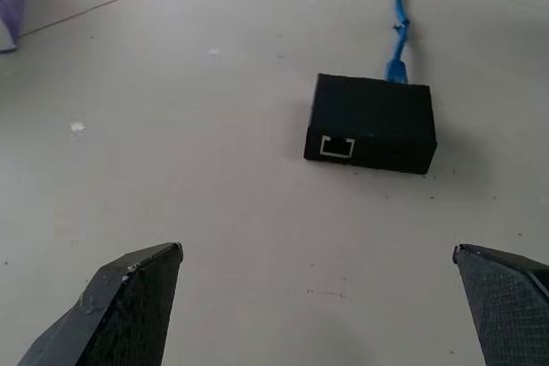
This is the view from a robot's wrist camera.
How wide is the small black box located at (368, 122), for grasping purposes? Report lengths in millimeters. Around 56 mm, I'd say.
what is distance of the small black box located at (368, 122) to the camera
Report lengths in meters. 0.183 m or so.
